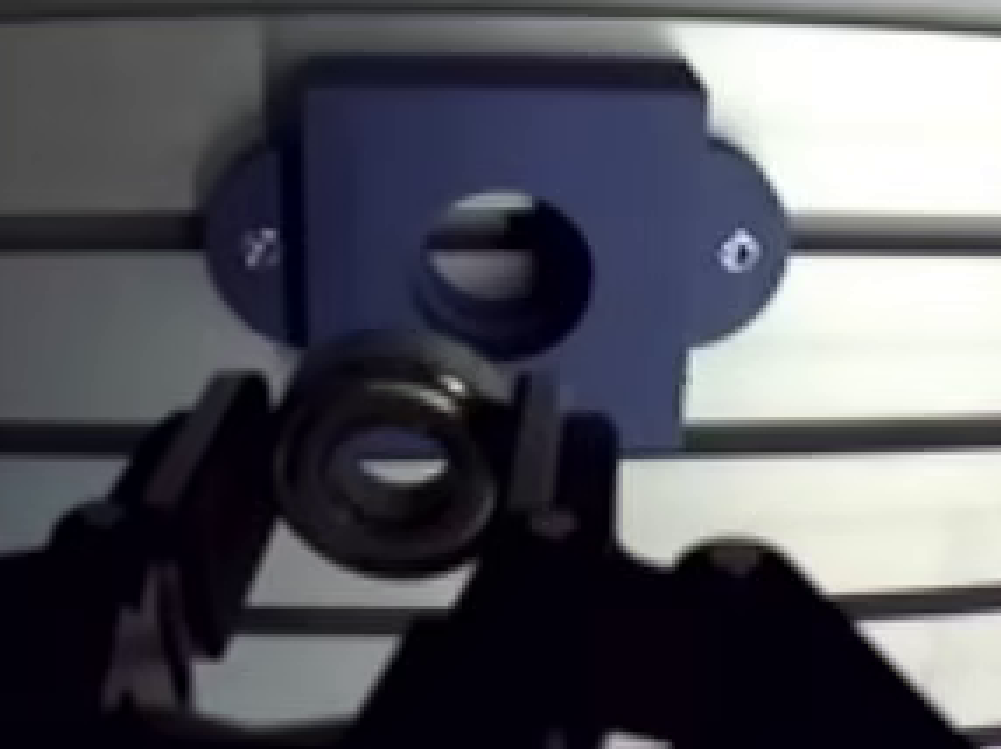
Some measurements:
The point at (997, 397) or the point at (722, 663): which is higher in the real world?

the point at (722, 663)

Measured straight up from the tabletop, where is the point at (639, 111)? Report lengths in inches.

1.0 inches

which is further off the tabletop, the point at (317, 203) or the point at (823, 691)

the point at (823, 691)

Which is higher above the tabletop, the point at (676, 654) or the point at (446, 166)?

the point at (676, 654)

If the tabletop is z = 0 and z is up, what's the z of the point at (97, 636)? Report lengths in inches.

6.5 inches

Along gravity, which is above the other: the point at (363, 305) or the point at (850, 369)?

the point at (363, 305)

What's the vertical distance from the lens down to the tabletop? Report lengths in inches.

10.3 inches

